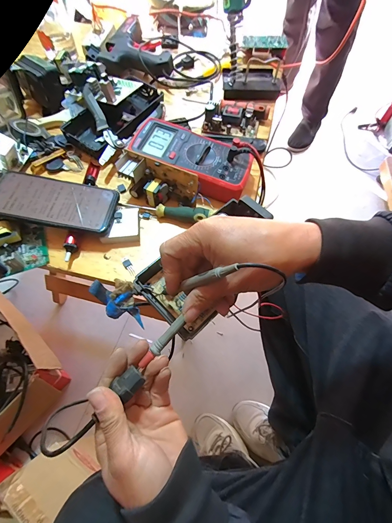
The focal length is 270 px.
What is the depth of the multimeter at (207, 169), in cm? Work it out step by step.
Edges: (135, 132), (245, 185)
Real size ≈ 18.8 cm
Apparent size = √((245 - 135)² + (185 - 132)²) = 122 px
Distance = focal length × real size / apparent size = 270 × 18.8 / 122 = 41.6 cm
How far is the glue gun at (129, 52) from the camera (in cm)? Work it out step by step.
Edges: (121, 25), (169, 75)
Real size ≈ 14.9 cm
Apparent size = √((169 - 121)² + (75 - 25)²) = 69 px
Distance = focal length × real size / apparent size = 270 × 14.9 / 69 = 58.3 cm
